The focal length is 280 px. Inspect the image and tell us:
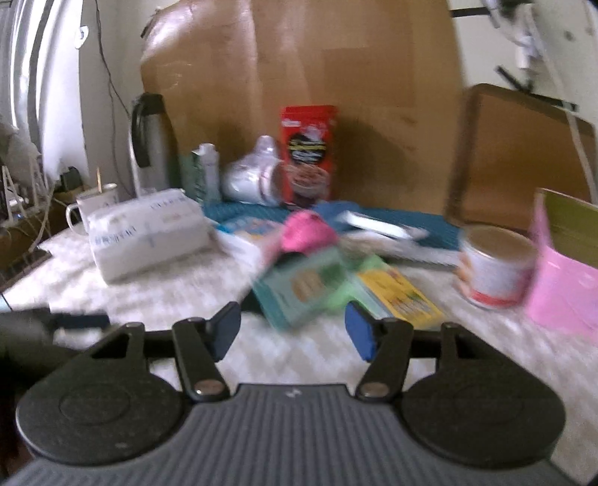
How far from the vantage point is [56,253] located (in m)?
0.344

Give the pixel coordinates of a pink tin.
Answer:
(565, 288)

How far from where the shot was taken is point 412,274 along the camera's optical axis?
0.265 metres

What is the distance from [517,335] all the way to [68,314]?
0.368m

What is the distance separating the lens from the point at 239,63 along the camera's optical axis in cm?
49.2

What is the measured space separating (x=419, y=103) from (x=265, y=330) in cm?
45.1

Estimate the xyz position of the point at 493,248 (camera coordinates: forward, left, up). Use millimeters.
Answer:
(200, -170, -5)

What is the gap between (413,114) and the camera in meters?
0.433

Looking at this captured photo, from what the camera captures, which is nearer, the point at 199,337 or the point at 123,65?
the point at 199,337

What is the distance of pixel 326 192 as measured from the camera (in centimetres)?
45.1

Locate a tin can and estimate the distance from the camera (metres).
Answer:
[496, 266], 0.185 metres

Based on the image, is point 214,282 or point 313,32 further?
point 313,32

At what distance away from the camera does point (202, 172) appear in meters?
0.506

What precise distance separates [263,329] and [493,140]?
482 millimetres

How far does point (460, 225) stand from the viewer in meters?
0.390

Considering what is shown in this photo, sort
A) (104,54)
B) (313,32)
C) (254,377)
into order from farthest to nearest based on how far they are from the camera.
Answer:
1. (104,54)
2. (313,32)
3. (254,377)

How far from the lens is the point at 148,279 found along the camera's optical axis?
273 mm

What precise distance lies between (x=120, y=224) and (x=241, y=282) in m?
0.153

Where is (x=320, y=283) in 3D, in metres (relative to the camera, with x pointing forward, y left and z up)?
(0.221, -0.017, -0.033)
